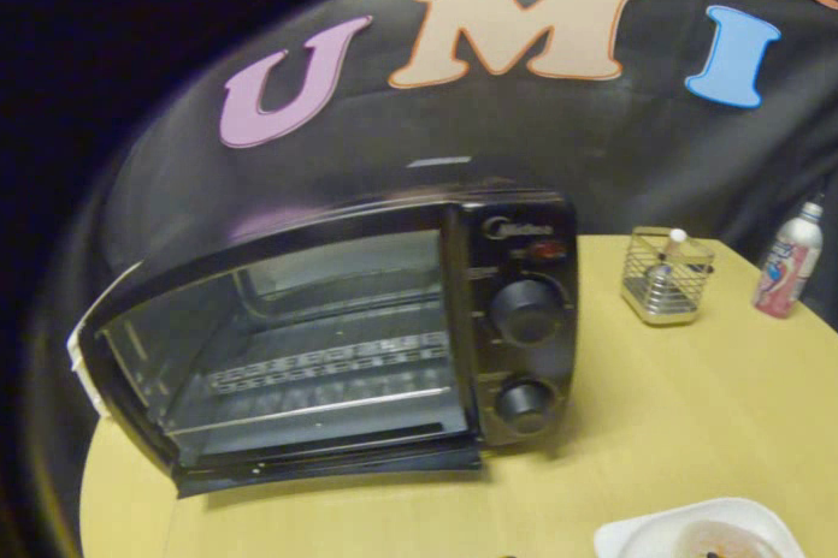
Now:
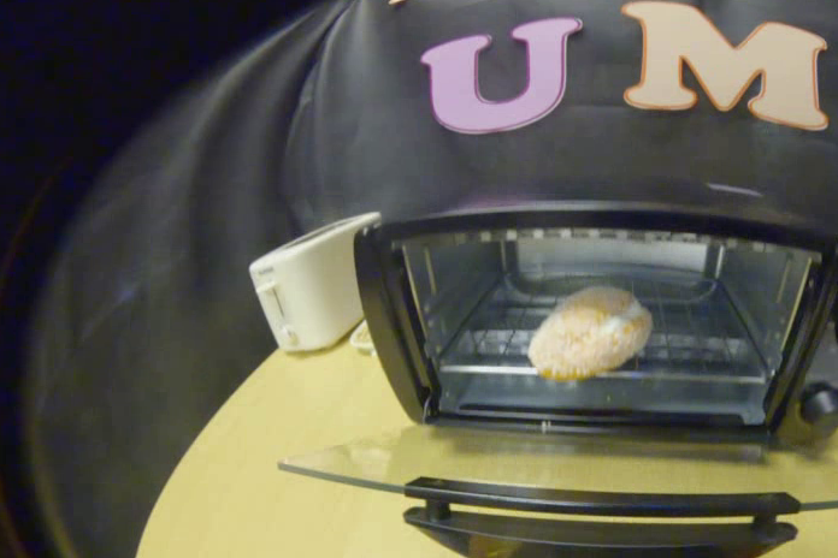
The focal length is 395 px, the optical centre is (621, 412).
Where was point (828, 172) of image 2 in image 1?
[621, 121]
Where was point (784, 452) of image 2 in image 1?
[510, 456]
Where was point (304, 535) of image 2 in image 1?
out of view
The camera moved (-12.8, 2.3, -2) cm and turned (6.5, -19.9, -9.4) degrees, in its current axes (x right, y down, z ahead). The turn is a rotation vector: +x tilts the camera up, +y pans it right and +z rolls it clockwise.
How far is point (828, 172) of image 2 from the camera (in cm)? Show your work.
Same point in image 1: (621, 121)
Lens distortion: too large to triangulate
Estimated depth ≈ 50.1 cm
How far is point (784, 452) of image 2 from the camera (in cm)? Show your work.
Same point in image 1: (510, 456)
Lens distortion: too large to triangulate
Estimated depth ≈ 31.8 cm
